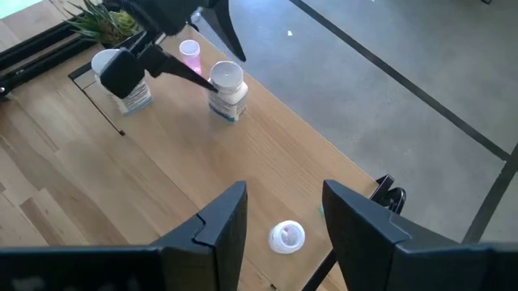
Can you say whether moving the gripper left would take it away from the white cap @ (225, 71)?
No
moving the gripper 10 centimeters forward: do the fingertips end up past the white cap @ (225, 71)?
No
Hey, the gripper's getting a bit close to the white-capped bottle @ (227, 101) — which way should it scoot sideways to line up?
left
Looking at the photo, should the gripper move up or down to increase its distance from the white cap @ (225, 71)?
down
